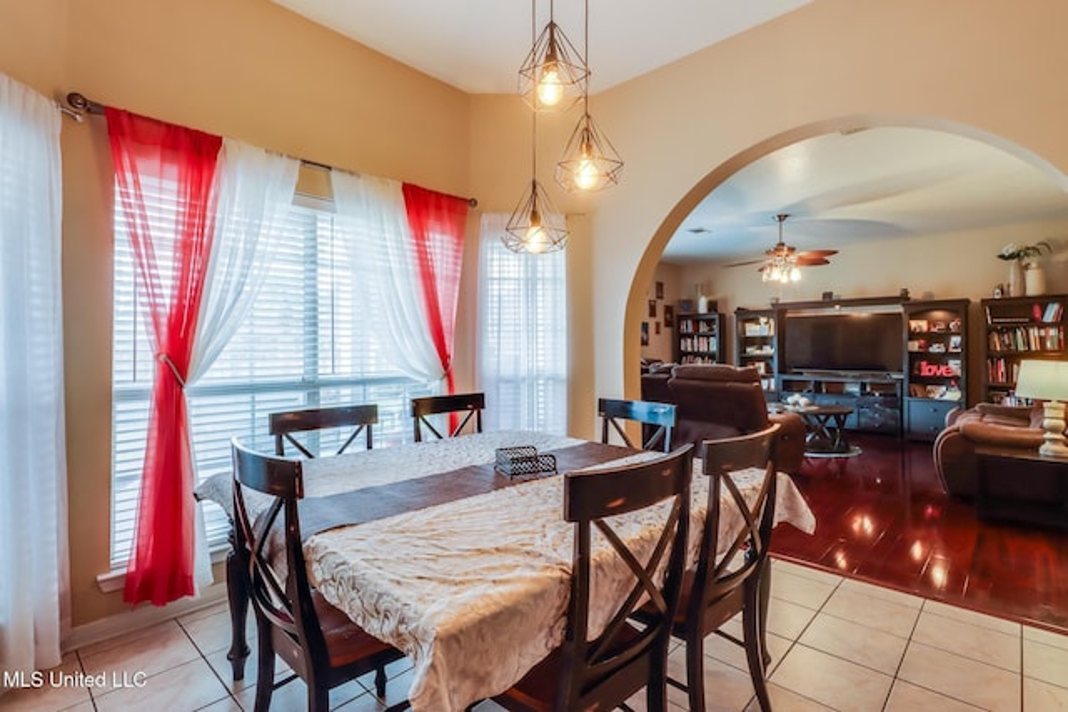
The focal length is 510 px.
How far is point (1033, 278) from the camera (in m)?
5.738
